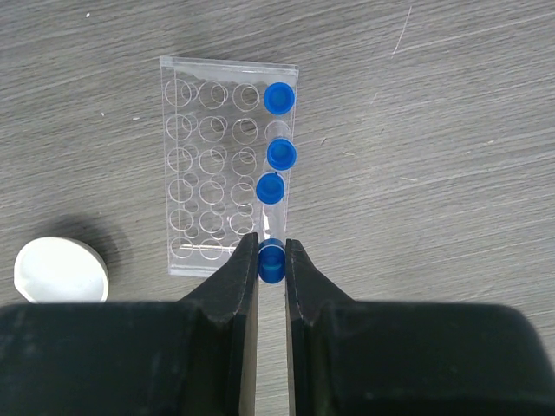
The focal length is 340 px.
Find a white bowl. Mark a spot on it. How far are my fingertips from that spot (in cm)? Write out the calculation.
Where the fingertips would meet: at (272, 248), depth ≈ 14.9 cm
White bowl: at (56, 269), depth ≈ 24.2 cm
Forward = object depth − fingertip depth = 24.2 − 14.9 = 9.3 cm
Right of the fingertips ≈ -15.7 cm
Down from the fingertips ≈ 2.6 cm
Straight-line distance = √(forward² + right² + down²) = √(9.3² + (-15.7)² + 2.6²) = 18.4 cm
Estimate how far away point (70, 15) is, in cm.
20.3
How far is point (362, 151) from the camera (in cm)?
23.1
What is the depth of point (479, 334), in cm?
3.2
